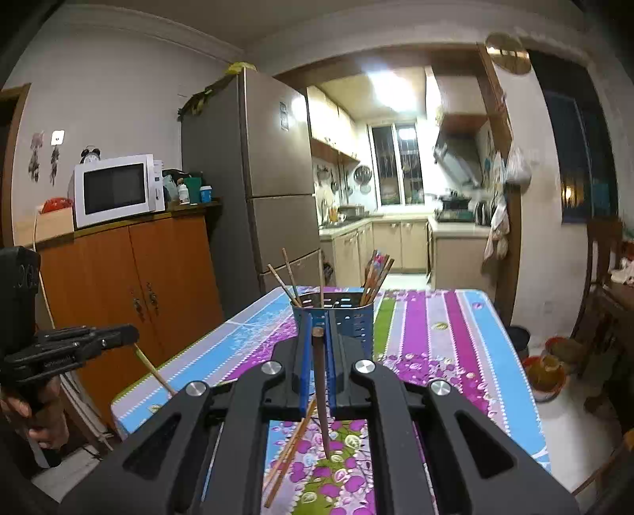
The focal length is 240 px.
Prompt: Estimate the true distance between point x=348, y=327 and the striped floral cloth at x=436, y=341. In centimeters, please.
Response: 23.6

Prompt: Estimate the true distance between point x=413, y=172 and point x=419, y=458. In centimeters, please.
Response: 393.7

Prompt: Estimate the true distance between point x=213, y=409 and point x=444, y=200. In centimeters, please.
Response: 251.5

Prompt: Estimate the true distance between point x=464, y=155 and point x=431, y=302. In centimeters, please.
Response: 195.3

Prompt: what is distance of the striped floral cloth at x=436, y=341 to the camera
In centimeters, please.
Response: 48.7

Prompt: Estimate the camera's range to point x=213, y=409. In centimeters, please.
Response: 6.2

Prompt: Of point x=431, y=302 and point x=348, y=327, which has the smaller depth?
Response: point x=348, y=327

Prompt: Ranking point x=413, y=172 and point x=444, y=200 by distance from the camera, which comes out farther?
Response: point x=413, y=172

